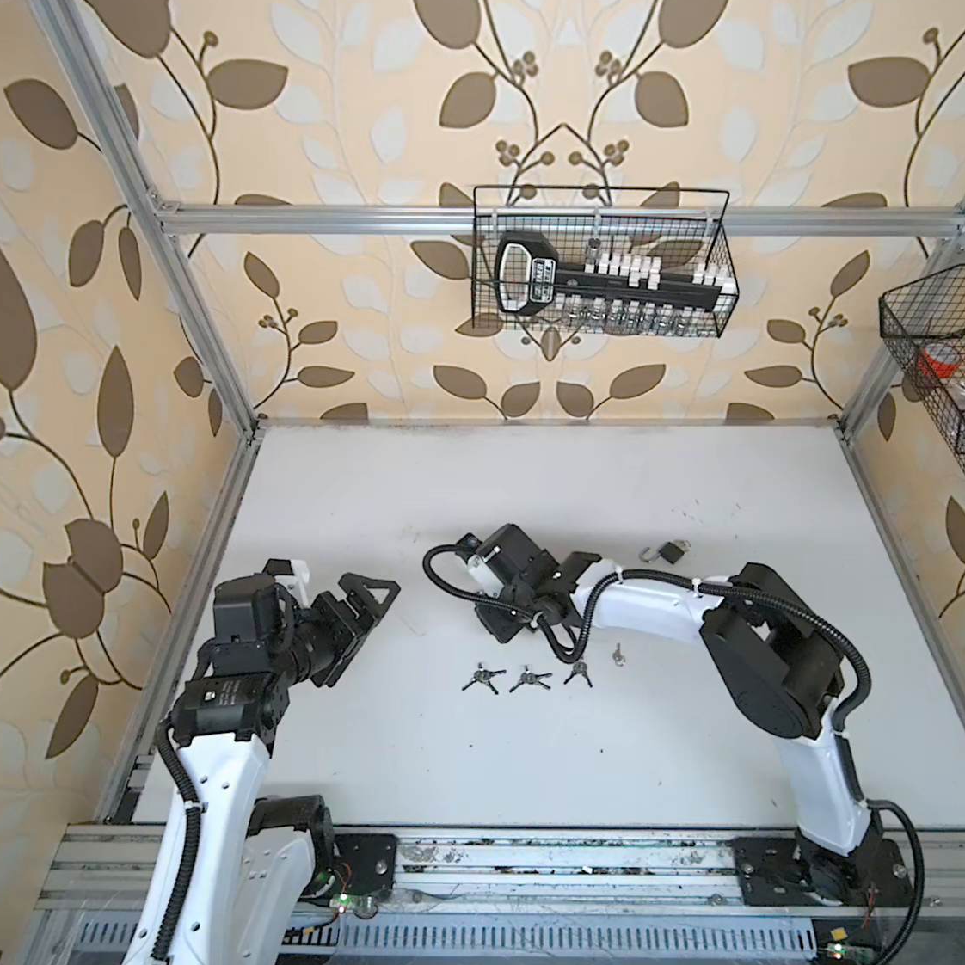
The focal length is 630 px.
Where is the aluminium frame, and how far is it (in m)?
(172, 224), 0.937 m
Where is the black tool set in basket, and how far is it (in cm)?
(531, 277), 85.8 cm
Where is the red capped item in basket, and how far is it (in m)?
(937, 359), 0.891 m
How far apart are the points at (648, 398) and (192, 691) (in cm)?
93.1
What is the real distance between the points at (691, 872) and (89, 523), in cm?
87.6
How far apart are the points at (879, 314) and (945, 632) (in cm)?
51.8
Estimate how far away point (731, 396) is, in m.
1.220
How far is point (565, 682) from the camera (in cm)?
90.3
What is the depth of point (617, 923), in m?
0.722
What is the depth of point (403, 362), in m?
1.152
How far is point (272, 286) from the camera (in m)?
1.049
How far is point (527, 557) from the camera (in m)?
0.761
